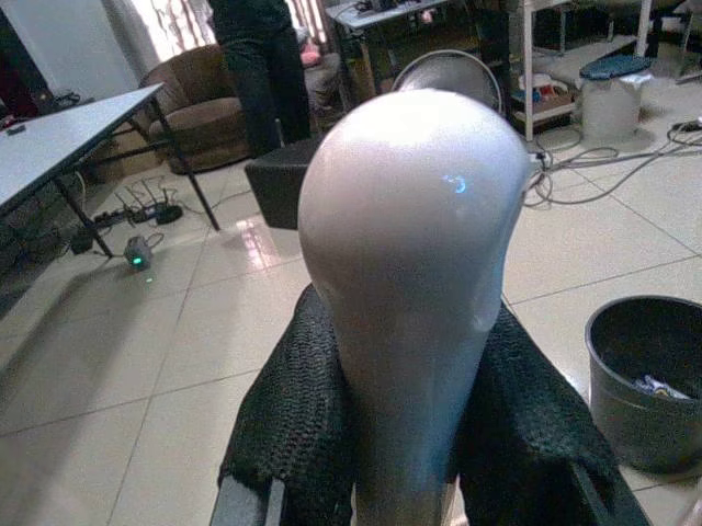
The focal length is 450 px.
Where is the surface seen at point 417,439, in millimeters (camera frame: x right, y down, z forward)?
(9, 26, 65)

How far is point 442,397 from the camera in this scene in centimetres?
6.1

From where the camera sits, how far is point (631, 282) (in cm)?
110.2

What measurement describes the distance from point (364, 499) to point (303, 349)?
34mm

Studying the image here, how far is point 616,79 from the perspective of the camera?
156.3cm

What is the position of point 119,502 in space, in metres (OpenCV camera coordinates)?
(-0.518, 0.520, 0.971)

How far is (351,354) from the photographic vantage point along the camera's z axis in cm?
5.8

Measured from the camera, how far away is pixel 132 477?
3.329ft

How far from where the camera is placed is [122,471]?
1.035 m

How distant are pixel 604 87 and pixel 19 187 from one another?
5.912ft

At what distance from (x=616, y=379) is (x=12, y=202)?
115.6 cm

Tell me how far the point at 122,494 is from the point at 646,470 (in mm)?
1054

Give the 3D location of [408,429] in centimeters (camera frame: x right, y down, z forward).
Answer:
(0.8, 2.3, 6.4)

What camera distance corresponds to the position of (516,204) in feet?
0.232

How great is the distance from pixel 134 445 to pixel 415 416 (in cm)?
123.7

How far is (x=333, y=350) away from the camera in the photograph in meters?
0.066

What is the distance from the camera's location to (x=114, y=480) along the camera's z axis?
1.021 m

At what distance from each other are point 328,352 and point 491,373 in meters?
0.025
